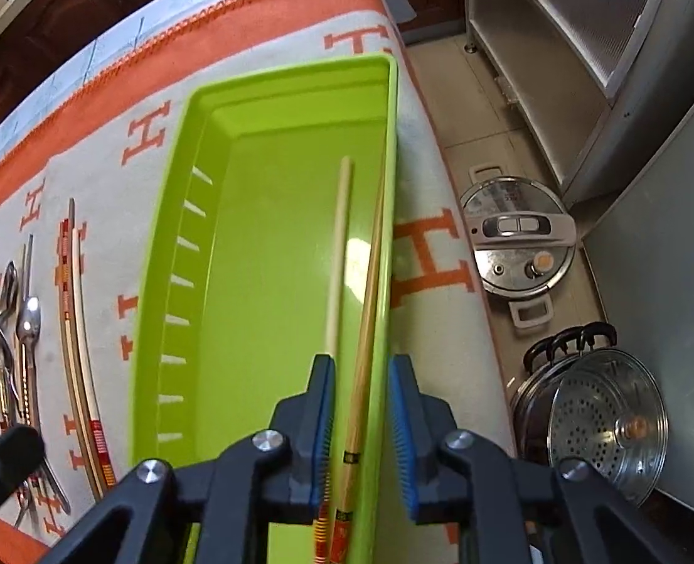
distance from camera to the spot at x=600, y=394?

Estimated at 52.3 cm.

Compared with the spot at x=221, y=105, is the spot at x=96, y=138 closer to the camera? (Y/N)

N

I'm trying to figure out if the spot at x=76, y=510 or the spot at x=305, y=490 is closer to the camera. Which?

The spot at x=305, y=490 is nearer.

